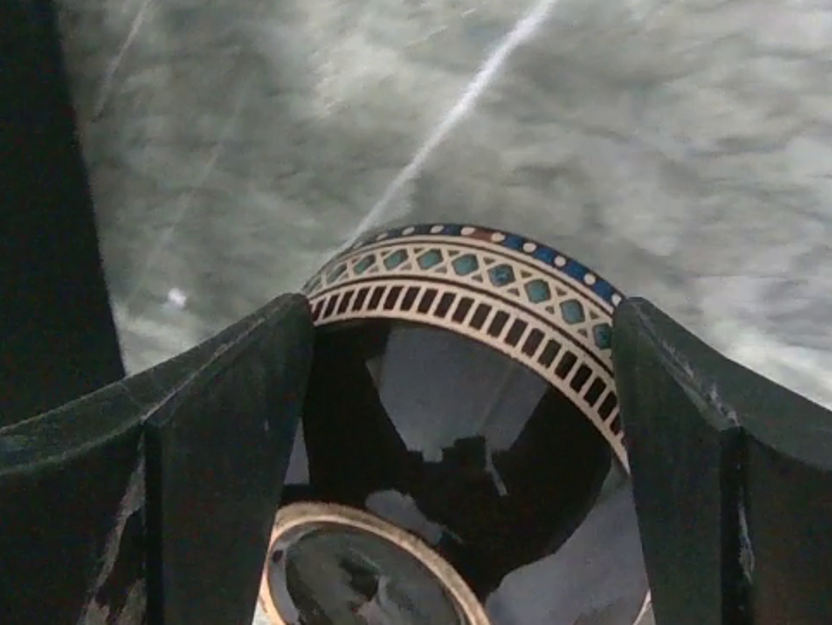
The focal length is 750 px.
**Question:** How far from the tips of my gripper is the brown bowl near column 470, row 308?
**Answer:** Close to 1.1 cm.

